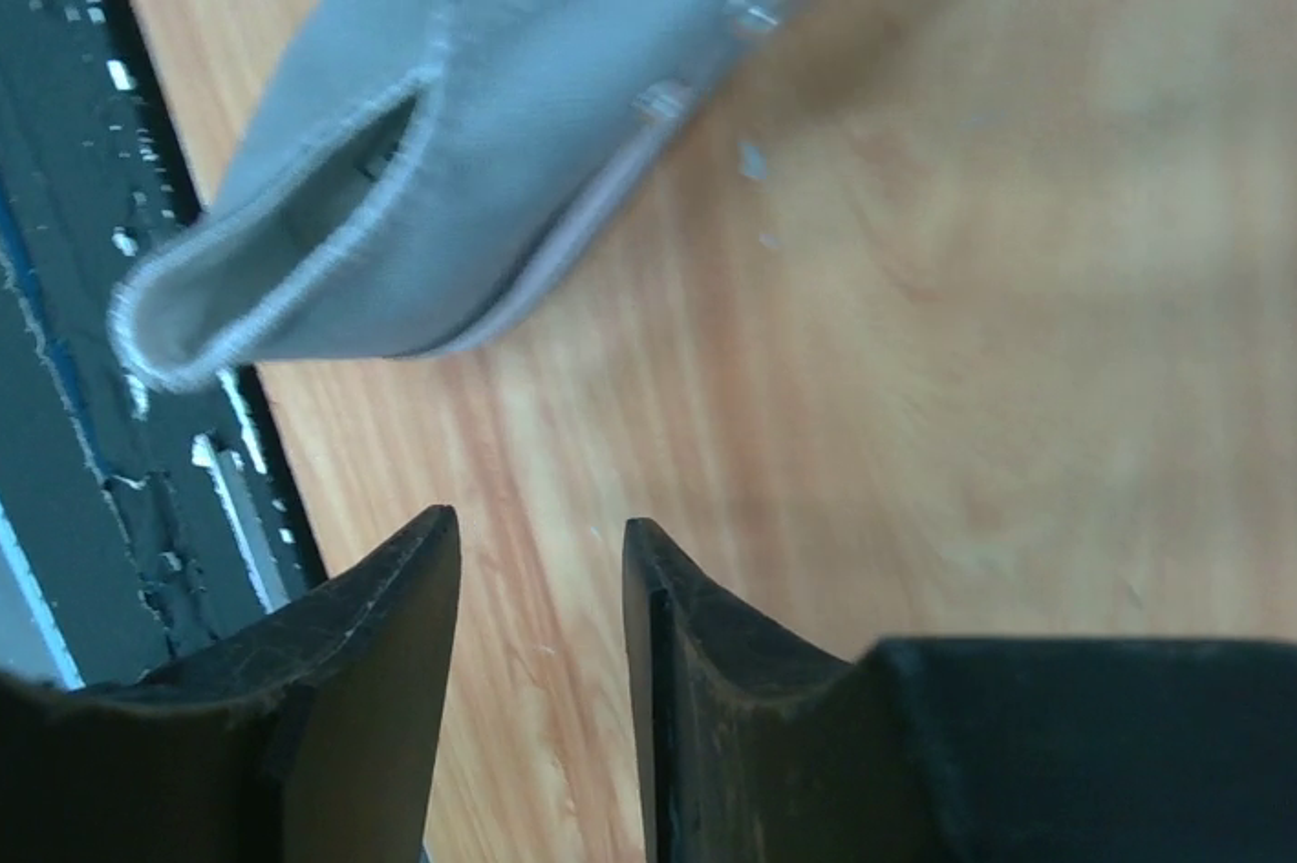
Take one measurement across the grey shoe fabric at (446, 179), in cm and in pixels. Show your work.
Real span ≈ 6.6 cm
Opposite edges: (290, 47), (561, 277)
Apparent span = √((561 − 290)² + (277 − 47)²) = 355 px
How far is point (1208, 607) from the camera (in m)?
0.15
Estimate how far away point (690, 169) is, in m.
0.16
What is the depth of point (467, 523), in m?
0.20
